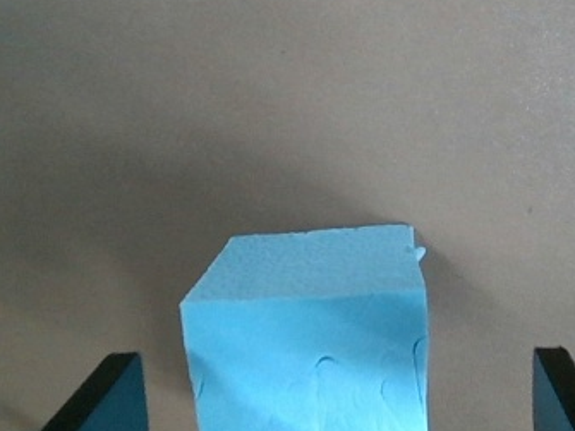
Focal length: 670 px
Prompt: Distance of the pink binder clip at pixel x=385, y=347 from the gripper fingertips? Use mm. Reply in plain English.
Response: I'd need a view that shows the pink binder clip, and this one doesn't.

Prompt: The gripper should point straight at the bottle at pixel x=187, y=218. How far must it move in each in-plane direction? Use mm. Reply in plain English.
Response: I don't see the bottle anywhere in the frame.

